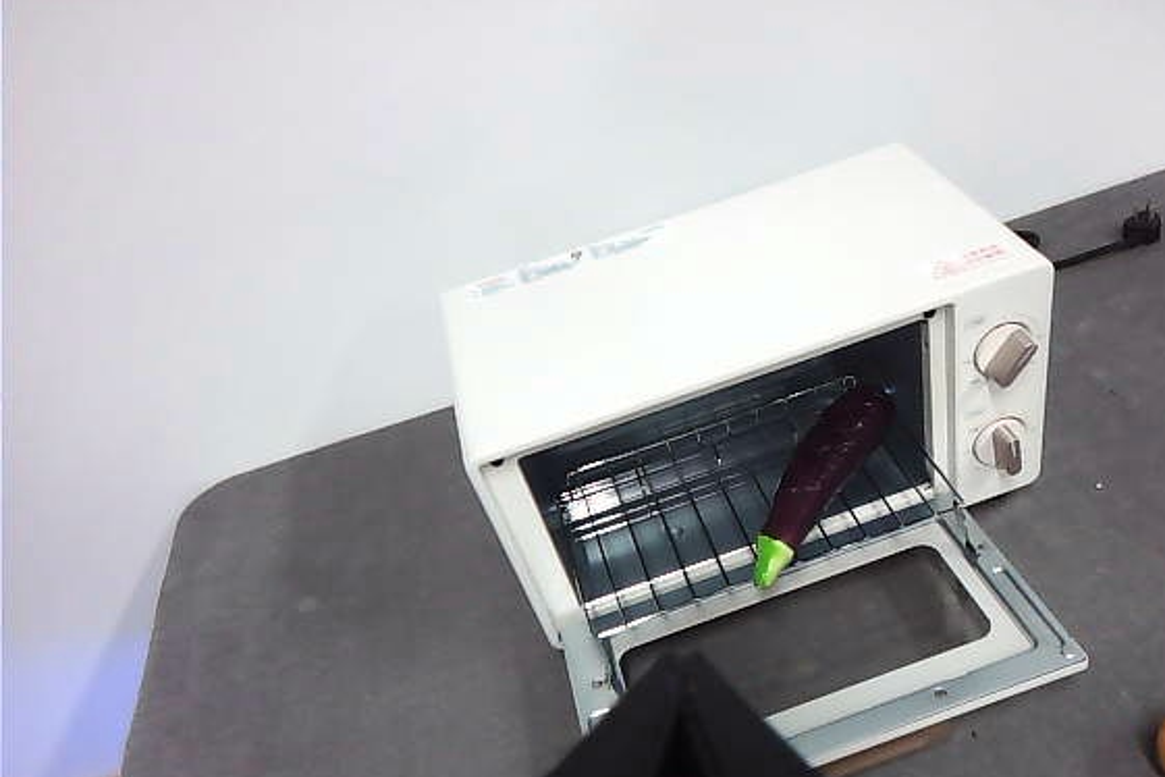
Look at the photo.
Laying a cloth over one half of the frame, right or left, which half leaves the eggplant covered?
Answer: right
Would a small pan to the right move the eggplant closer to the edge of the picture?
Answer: no
